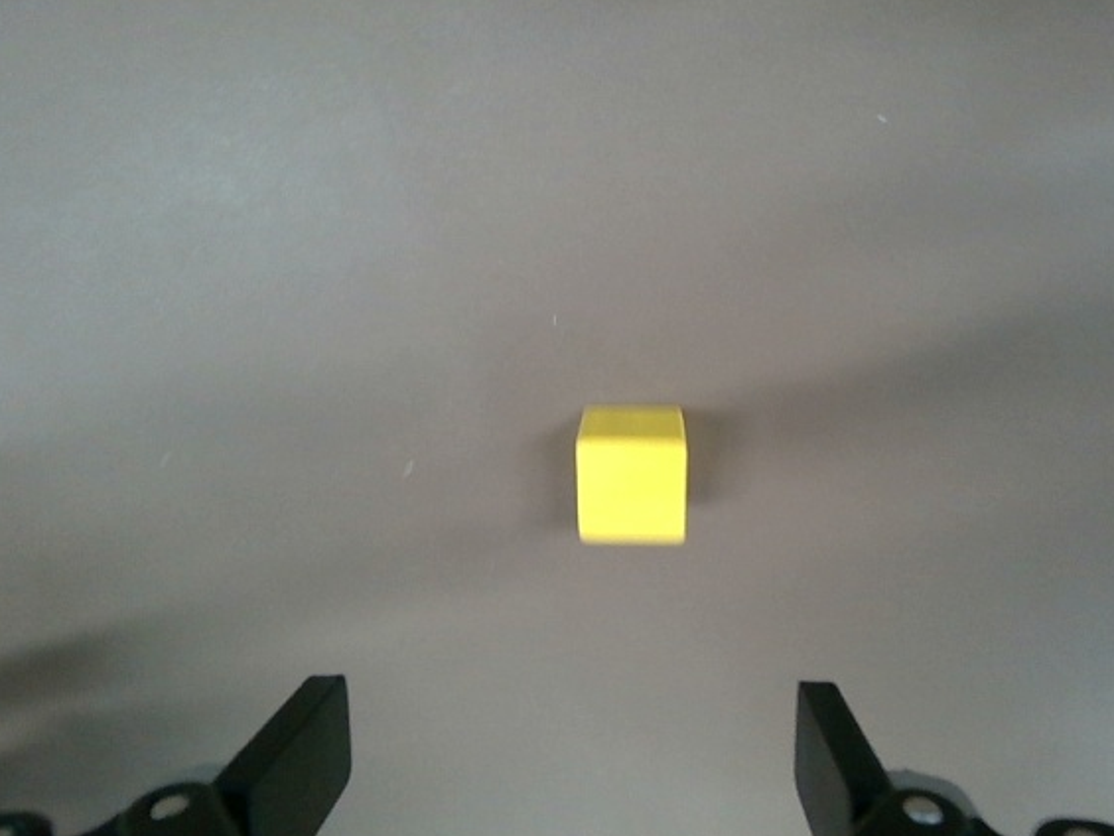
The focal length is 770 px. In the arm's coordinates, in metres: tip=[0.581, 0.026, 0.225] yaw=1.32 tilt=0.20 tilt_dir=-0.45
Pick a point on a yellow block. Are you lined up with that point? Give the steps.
Yellow block: at (631, 448)
Going straight down, the gripper lands at: (621, 399)
Error right in the picture ≈ 0.006 m
Error up in the picture ≈ -0.011 m
Picture right, in the arm's axes = (cos(yaw), sin(yaw)) = (cos(1.32), sin(1.32)) = (0.248, 0.969)
Picture up, in the arm's axes = (-sin(yaw), cos(yaw)) = (-0.969, 0.248)
Move = error right × picture right + error up × picture up = 0.006 × (0.248, 0.969) + (-0.011) × (-0.969, 0.248) = (0.012, 0.003) m
Target = tip + move = (0.581, 0.026) + (0.012, 0.003) = (0.593, 0.029) m
Distance to move = √(0.012² + 0.003²) = 0.012 m
Lined up (within 0.02 m)? 0.012 < 0.02, so yes
